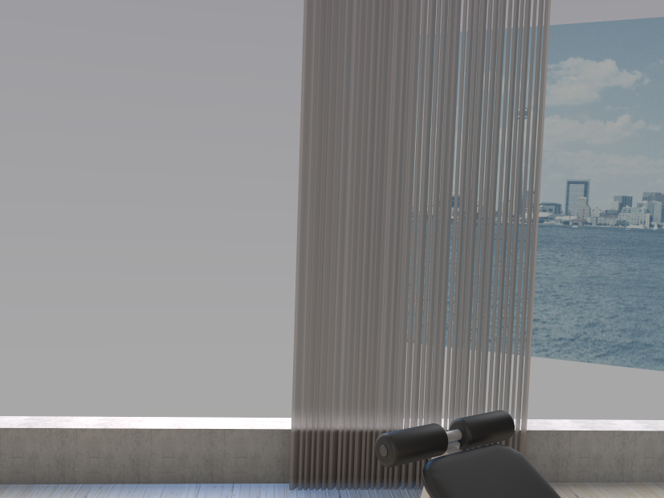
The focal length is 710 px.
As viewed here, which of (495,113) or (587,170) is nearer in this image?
(495,113)

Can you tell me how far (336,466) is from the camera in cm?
330

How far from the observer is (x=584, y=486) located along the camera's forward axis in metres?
3.39

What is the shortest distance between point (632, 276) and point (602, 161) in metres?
5.08

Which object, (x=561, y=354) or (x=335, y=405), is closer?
(x=335, y=405)

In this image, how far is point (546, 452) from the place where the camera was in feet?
11.2

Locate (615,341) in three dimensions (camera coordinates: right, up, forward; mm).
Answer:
(12281, -4015, 30433)

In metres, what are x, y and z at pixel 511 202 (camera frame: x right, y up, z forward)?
(0.82, 0.22, 3.25)

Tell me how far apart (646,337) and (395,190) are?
2995cm

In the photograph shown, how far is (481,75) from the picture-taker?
127 inches

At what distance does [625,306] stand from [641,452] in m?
29.0

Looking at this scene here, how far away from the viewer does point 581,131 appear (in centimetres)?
3081

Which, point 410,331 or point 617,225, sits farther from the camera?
point 617,225

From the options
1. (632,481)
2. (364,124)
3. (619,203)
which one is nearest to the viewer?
(364,124)

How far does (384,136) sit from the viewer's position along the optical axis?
10.6ft

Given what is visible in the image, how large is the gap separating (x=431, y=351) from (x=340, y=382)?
0.45m

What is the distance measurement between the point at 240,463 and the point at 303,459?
11.8 inches

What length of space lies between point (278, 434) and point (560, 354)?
1192 inches

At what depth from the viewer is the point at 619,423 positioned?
3.56 meters

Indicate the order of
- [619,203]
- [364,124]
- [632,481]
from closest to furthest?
[364,124] < [632,481] < [619,203]

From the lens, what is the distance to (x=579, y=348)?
3109 centimetres

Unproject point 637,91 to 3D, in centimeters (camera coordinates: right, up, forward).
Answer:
(1282, 662, 2982)

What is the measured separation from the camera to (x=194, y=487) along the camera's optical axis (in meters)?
3.25
